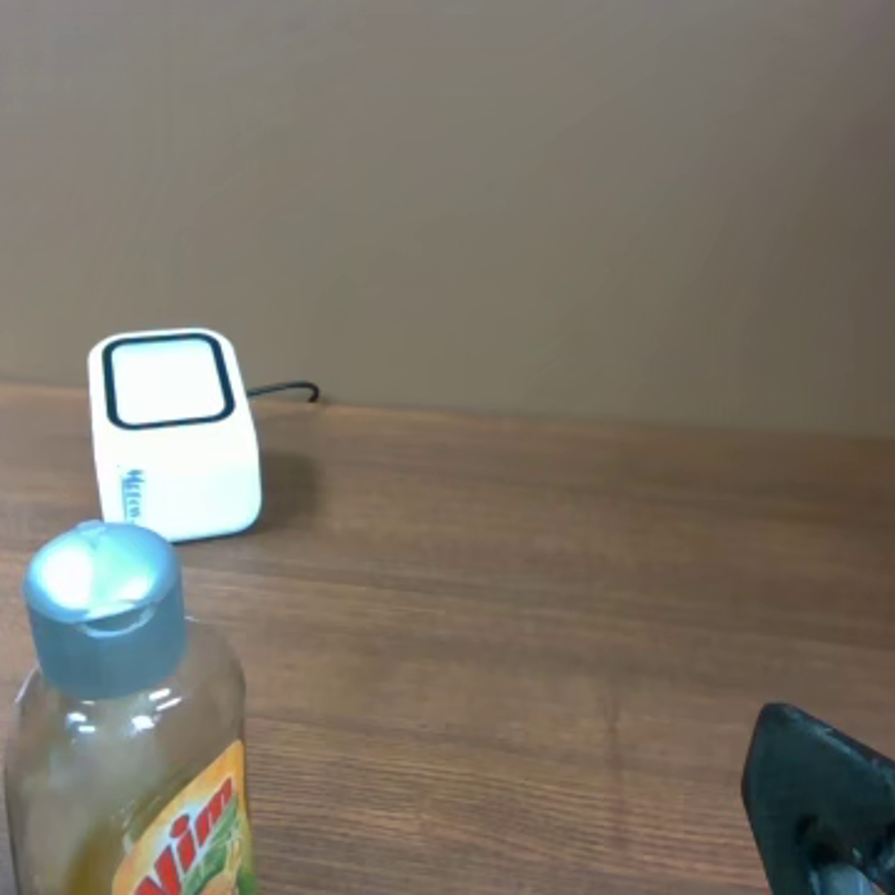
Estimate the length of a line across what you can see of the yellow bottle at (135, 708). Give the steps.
True size ~ 4.8 cm
Edges: (18, 708), (242, 708)
Apparent size = 242 - 18 = 224 px
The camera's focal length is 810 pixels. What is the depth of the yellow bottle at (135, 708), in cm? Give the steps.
Distance = focal length * true size / apparent size = 810 * 4.8 / 224 = 17.4 cm
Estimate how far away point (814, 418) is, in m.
0.59
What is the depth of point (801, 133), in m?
0.50
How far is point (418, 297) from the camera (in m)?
0.59
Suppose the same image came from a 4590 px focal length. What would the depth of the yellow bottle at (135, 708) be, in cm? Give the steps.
Distance = focal length * true size / apparent size = 4590 * 4.8 / 224 = 98.4 cm
